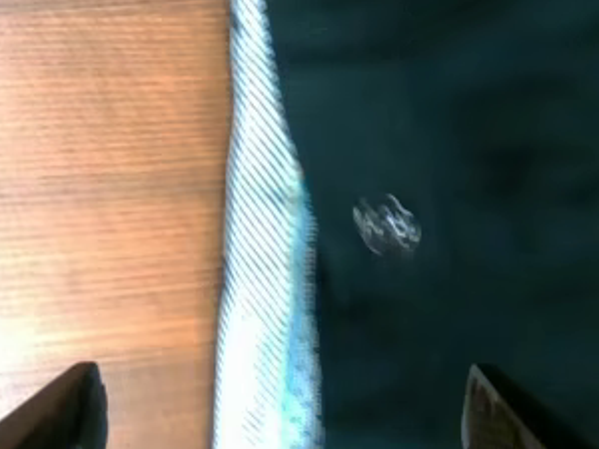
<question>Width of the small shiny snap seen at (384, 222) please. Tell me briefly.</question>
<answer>Best guess: 1.9cm.</answer>
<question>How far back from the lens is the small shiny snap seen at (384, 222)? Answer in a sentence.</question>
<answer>That's 19.3cm.</answer>
